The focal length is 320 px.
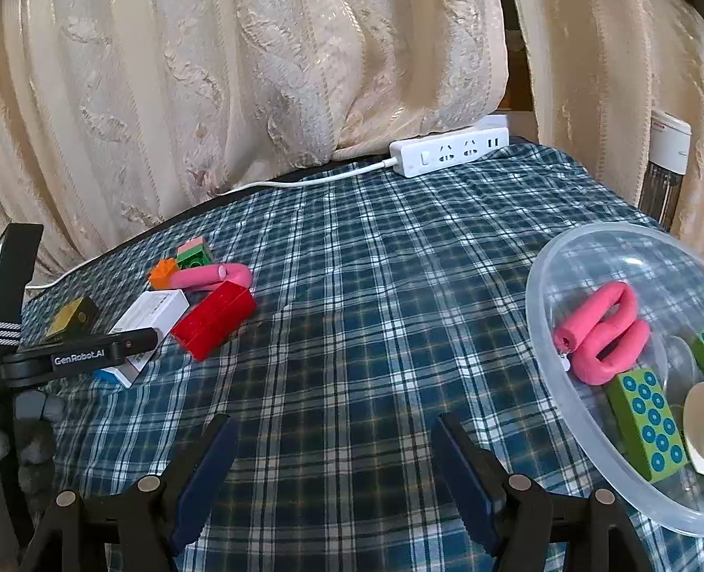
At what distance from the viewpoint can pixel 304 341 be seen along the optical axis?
0.680ft

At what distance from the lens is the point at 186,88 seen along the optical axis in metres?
0.368

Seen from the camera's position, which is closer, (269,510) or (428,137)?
(269,510)

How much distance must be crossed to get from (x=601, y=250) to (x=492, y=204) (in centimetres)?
13.0

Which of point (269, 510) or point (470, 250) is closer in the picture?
point (269, 510)

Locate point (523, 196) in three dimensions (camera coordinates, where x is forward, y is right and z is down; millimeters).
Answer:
(305, 185, -103)

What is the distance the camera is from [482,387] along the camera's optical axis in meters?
0.154

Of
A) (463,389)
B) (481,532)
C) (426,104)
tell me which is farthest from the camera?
(426,104)

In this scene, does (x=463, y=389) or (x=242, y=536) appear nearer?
(x=242, y=536)

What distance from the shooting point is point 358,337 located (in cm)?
20.1

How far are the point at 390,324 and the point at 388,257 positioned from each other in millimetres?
76

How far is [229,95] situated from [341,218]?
0.274 meters

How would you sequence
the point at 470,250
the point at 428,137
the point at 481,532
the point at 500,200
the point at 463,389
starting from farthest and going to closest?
1. the point at 428,137
2. the point at 500,200
3. the point at 470,250
4. the point at 463,389
5. the point at 481,532

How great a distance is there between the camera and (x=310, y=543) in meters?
0.108

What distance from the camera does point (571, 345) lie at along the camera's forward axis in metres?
0.137

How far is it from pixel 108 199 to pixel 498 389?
0.634 metres

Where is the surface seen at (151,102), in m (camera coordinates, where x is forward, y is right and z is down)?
(0.369, -0.301, -0.302)

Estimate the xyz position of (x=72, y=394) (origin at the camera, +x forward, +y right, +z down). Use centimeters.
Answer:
(21.2, -27.4, 9.4)

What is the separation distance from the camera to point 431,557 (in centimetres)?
9.4

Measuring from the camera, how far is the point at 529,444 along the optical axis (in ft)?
0.402

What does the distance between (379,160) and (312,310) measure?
30.3 centimetres

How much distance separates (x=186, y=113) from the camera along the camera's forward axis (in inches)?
15.48

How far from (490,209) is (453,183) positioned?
0.262 ft
